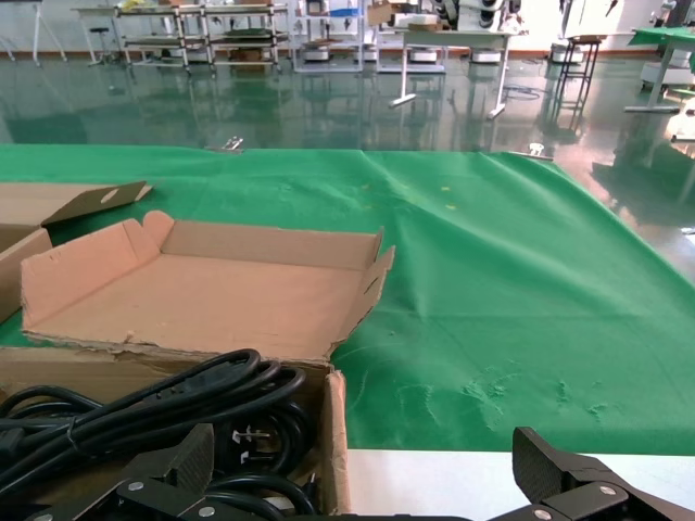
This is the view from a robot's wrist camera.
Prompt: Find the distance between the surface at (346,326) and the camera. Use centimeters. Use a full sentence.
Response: Relative to the camera, the surface at (346,326) sits at a depth of 30.1cm.

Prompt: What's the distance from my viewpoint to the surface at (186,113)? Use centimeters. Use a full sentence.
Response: The surface at (186,113) appears at a camera distance of 329.1cm.

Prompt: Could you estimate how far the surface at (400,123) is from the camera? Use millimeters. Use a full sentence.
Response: Measured from the camera, the surface at (400,123) is 2982mm away.

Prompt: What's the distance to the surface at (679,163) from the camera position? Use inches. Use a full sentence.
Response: From the viewpoint of this photo, the surface at (679,163) is 94.6in away.

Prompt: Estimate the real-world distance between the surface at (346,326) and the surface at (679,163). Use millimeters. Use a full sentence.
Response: distance from the surface at (346,326) to the surface at (679,163) is roughly 2888mm

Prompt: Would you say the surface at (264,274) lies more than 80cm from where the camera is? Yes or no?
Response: No

